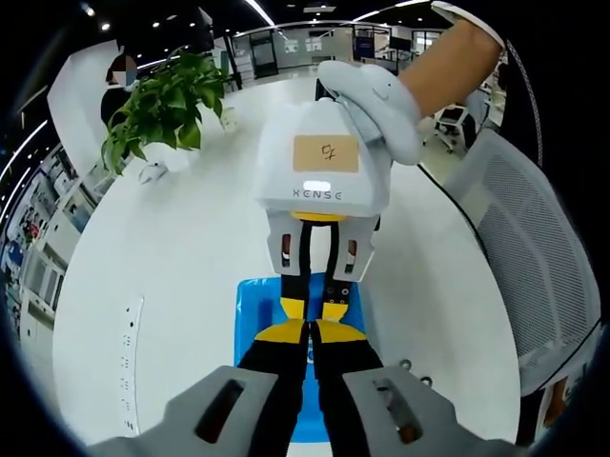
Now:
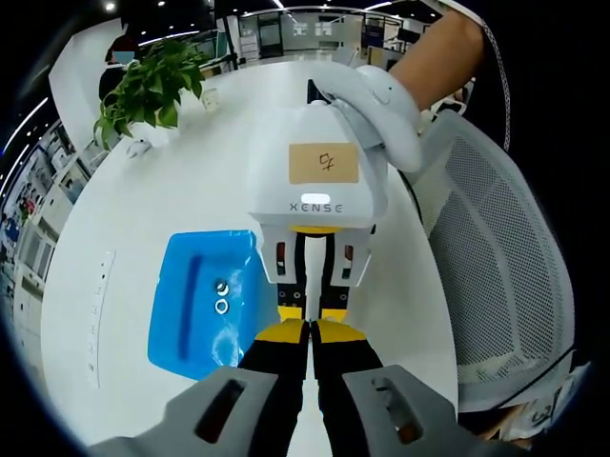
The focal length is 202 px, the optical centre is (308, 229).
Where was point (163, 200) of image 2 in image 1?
[198, 233]
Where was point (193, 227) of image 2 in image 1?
[250, 265]
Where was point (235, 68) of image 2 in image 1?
[239, 87]
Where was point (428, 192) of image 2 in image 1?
[472, 209]
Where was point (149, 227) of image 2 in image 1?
[185, 265]
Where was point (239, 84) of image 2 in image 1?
[251, 103]
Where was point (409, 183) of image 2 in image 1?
[454, 201]
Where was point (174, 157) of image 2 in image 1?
[200, 182]
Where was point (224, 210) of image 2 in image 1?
hidden
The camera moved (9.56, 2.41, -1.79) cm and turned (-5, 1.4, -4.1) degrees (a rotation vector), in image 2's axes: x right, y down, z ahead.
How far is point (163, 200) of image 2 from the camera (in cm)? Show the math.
Match in image 1: (198, 233)
Lens distortion: too large to triangulate
Estimated depth ≈ 33.3 cm
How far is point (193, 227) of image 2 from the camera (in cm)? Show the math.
Match in image 1: (250, 265)
Lens distortion: too large to triangulate
Estimated depth ≈ 29.1 cm
